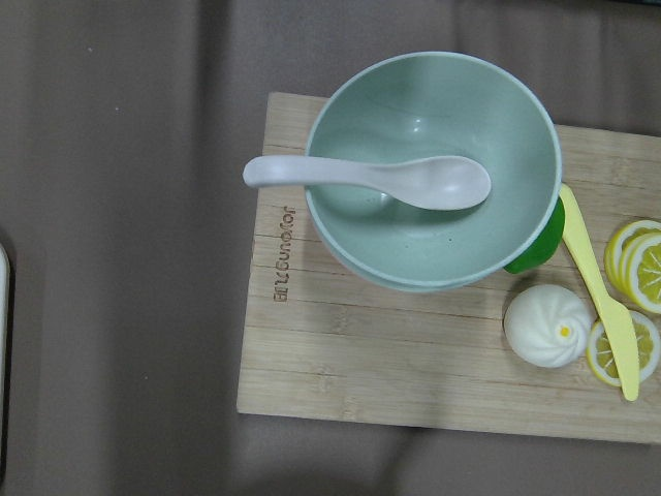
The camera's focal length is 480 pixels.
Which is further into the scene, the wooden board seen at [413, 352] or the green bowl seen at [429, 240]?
the wooden board
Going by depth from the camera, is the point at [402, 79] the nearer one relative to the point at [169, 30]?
yes
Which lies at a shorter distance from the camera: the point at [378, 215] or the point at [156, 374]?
the point at [378, 215]
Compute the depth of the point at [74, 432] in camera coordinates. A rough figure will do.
about 0.35 m
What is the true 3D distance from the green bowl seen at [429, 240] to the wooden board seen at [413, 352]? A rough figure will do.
about 0.10 m
